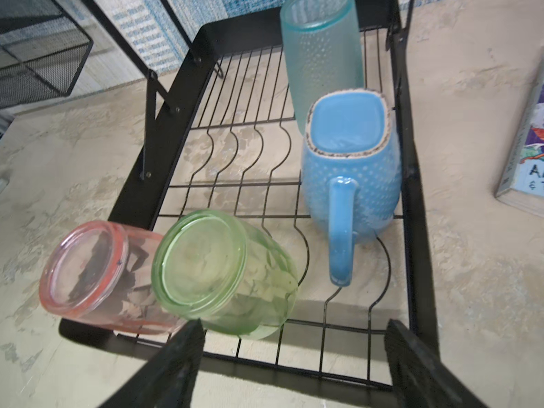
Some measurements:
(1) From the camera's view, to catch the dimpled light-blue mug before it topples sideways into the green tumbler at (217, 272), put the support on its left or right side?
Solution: left
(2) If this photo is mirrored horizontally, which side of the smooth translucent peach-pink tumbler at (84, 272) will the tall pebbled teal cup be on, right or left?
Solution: left
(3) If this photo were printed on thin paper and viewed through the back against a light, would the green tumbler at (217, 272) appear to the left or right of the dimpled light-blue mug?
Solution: right
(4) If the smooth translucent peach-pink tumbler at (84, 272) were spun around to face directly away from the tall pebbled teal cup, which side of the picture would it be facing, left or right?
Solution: left
